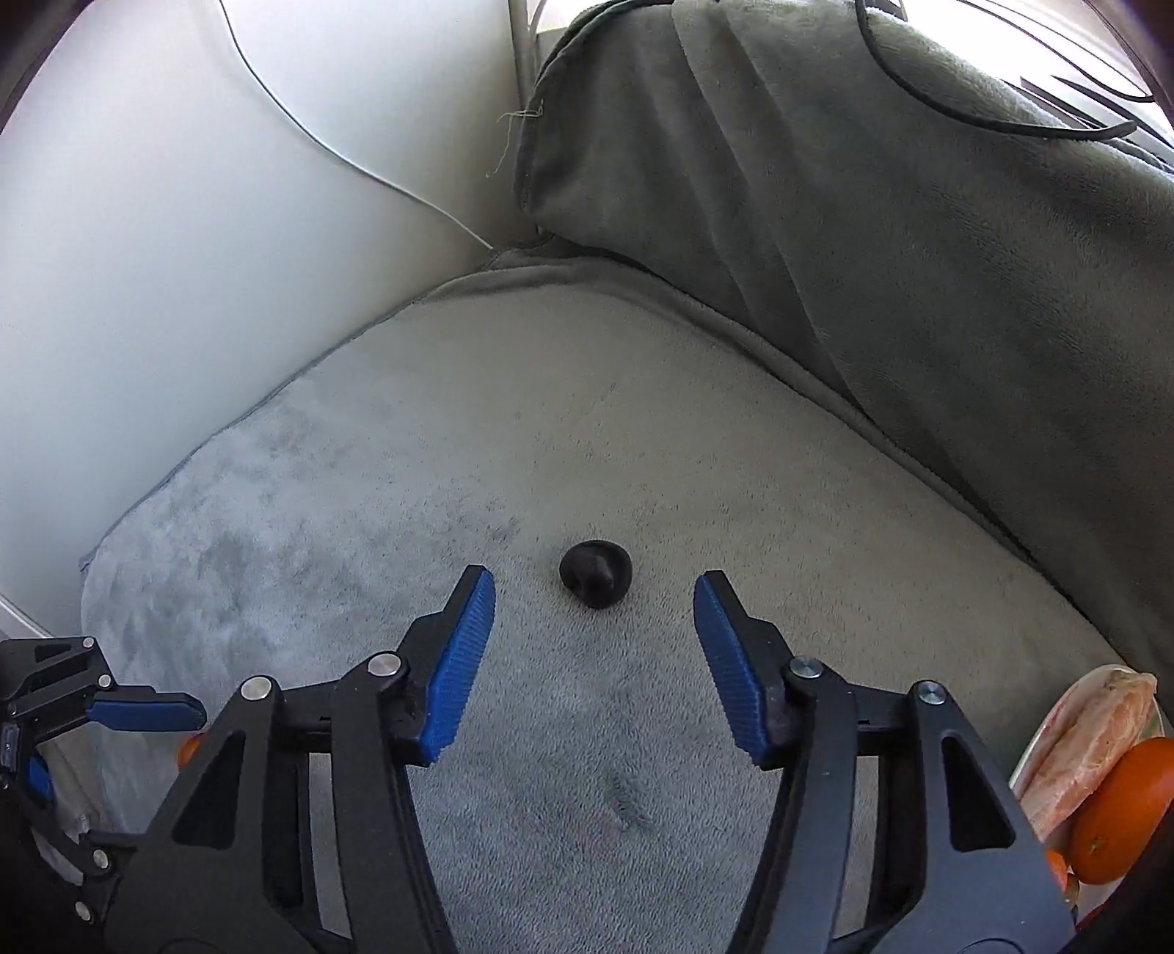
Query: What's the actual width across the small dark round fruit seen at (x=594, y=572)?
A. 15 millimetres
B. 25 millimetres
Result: B.
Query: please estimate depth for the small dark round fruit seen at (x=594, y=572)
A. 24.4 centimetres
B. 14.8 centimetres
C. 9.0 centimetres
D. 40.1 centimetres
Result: B.
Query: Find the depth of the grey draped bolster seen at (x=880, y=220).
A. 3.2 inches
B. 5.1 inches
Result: B.
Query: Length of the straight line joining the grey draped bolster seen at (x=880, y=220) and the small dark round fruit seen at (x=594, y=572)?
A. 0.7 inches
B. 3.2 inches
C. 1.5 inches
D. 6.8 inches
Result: D.
